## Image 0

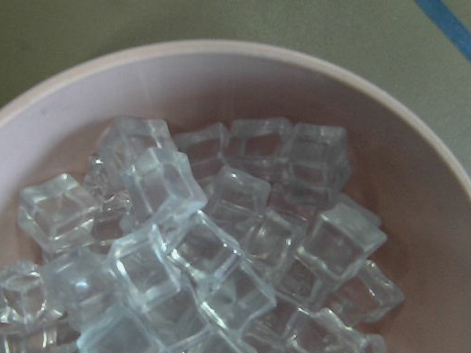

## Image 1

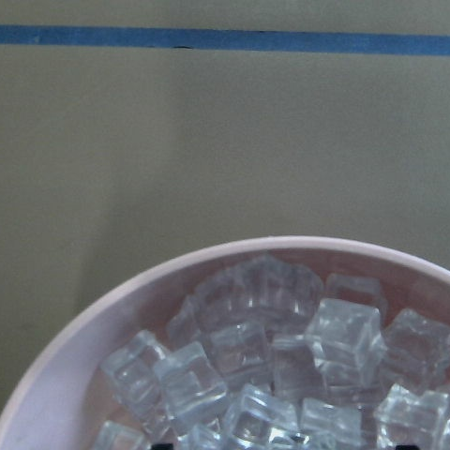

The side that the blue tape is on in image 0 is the right.
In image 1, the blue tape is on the left.
